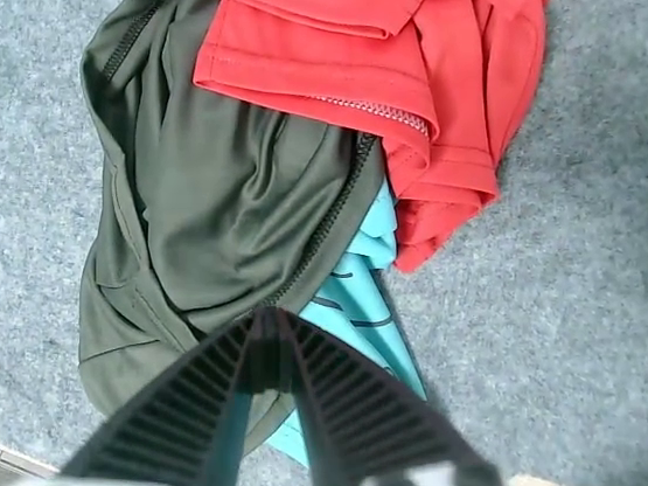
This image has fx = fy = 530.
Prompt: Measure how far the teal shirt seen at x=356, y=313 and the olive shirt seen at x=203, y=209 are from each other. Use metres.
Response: About 0.090 m

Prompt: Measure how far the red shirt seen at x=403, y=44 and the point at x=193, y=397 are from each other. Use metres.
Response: About 0.176 m

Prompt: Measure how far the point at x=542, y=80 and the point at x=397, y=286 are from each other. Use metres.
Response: About 0.117 m

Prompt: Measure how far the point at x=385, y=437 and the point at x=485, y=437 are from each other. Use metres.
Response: About 0.198 m

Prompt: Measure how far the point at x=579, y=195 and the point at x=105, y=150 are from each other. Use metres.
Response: About 0.229 m

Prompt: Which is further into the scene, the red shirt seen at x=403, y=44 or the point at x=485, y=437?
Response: The point at x=485, y=437

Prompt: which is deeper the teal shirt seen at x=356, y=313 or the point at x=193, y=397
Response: The teal shirt seen at x=356, y=313

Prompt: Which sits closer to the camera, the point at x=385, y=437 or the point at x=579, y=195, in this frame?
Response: The point at x=385, y=437

